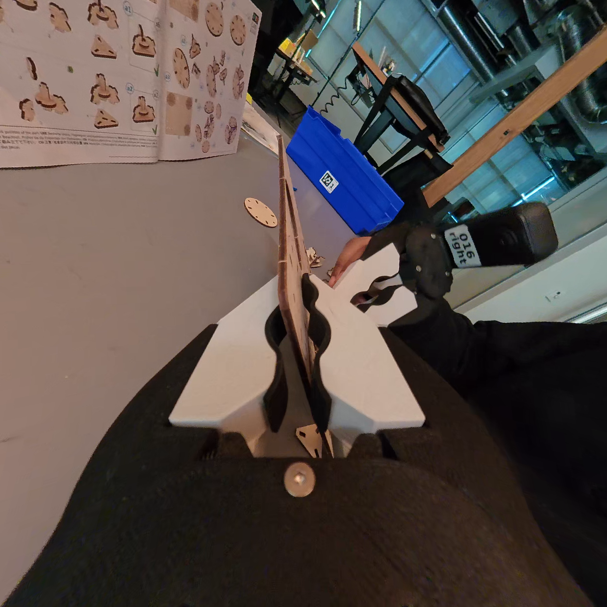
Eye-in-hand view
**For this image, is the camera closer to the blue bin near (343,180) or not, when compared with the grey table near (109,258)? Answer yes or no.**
No

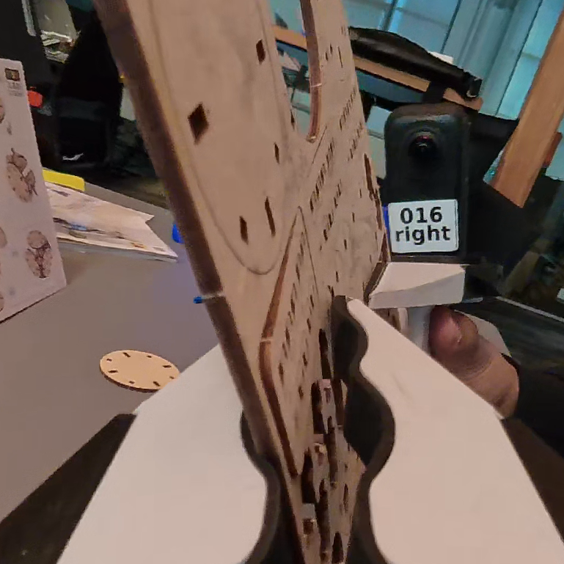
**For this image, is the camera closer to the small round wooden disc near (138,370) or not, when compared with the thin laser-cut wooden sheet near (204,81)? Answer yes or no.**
No

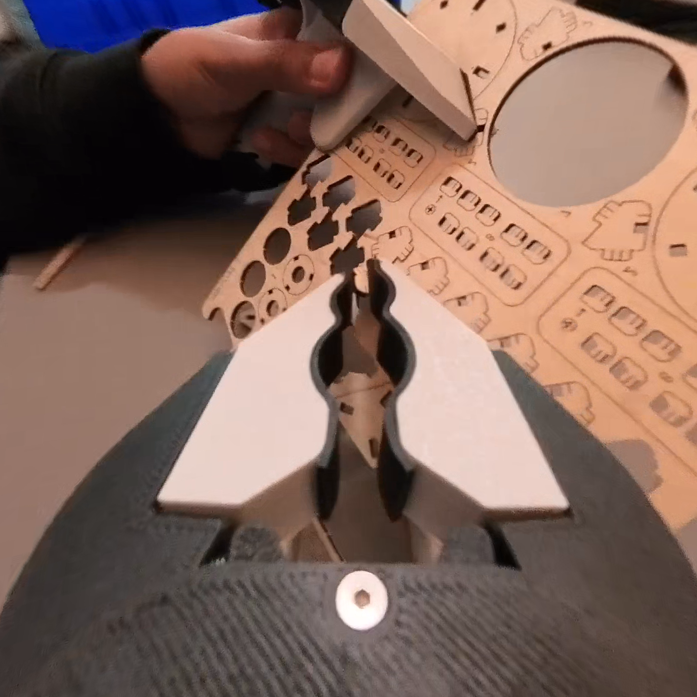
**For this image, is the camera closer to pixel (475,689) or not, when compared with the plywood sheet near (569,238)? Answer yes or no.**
Yes

